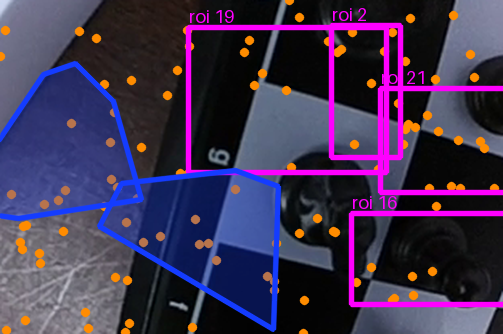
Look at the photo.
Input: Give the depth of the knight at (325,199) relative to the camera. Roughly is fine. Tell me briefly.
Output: Approximately 0.09 meters.
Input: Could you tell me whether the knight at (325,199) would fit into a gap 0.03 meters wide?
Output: Yes
